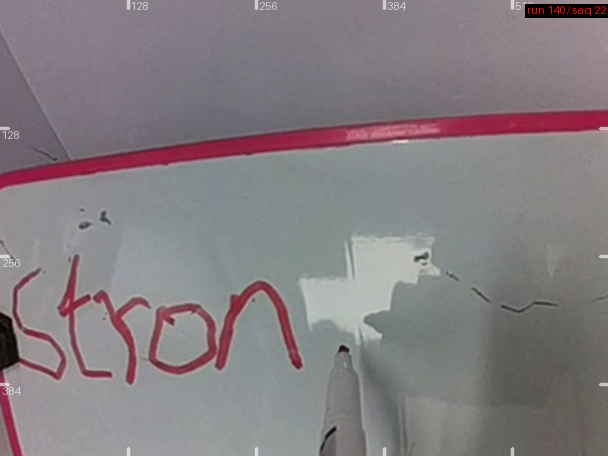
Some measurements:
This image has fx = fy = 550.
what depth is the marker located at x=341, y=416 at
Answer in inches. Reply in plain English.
I'd estimate 4.5 in.

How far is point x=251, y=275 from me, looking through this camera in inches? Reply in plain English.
6.9 in from the camera.

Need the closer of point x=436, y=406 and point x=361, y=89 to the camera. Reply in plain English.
Pretty sure it's point x=436, y=406.

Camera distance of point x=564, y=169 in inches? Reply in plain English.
Estimated at 5.6 in.

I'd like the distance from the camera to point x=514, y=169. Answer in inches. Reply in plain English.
The camera is 5.8 in from point x=514, y=169.

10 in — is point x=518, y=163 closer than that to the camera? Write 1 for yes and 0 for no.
1

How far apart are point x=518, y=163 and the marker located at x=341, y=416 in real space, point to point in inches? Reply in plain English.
That's roughly 3.4 in.

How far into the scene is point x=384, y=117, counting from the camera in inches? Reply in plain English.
Approximately 22.4 in.

